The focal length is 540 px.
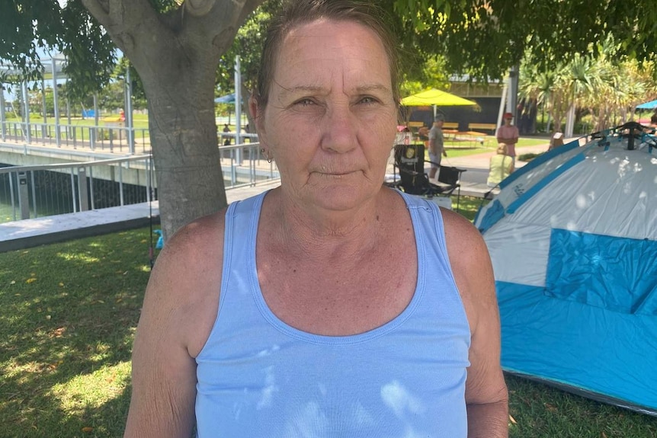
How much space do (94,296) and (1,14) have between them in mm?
3129

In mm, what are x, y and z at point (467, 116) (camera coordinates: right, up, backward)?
(10283, 7550, -40000)

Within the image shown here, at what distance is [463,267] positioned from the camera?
4.42ft

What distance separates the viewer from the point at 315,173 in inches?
47.7

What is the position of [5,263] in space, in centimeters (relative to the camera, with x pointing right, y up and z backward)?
(-409, -56, -686)

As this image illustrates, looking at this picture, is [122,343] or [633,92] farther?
[633,92]

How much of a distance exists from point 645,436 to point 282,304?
10.7ft

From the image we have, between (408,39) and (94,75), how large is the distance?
2759mm

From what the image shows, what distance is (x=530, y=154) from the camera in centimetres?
2195

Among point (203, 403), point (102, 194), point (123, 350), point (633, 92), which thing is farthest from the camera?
point (633, 92)

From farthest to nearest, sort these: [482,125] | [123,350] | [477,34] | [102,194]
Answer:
1. [482,125]
2. [102,194]
3. [477,34]
4. [123,350]

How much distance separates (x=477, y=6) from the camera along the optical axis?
499 centimetres

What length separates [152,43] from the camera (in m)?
2.92

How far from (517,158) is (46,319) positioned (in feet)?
64.2

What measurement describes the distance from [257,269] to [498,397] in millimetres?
756

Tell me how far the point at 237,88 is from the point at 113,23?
44.0 ft

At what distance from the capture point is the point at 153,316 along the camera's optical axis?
4.10 ft

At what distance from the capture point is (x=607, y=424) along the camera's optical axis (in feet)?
11.6

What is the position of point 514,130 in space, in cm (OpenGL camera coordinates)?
(460, 218, -1335)

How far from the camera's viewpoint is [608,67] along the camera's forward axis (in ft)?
86.1

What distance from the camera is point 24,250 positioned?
760 centimetres

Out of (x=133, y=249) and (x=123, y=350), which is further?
(x=133, y=249)

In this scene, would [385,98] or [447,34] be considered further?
[447,34]
